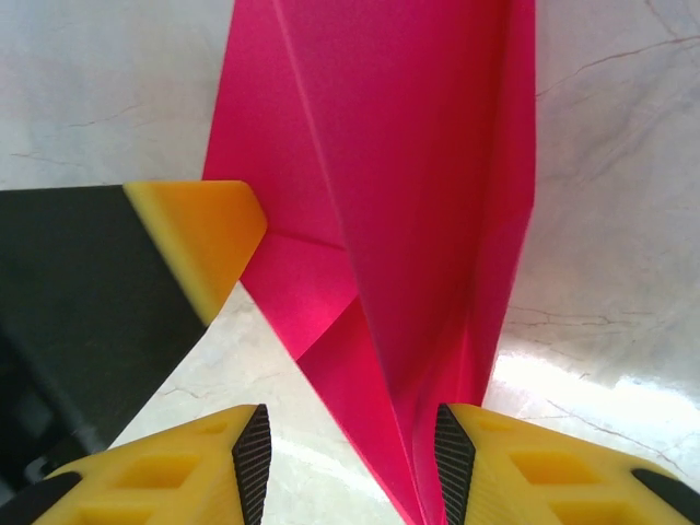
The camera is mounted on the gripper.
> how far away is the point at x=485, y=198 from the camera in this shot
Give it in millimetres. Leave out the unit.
107
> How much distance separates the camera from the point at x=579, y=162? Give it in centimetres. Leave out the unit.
9.7
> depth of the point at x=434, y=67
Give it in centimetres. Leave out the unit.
9.7
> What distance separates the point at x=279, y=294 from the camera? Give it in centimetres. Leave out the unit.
14.1
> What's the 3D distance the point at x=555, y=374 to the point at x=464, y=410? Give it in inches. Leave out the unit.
1.7
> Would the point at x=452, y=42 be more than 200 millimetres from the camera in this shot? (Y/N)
N
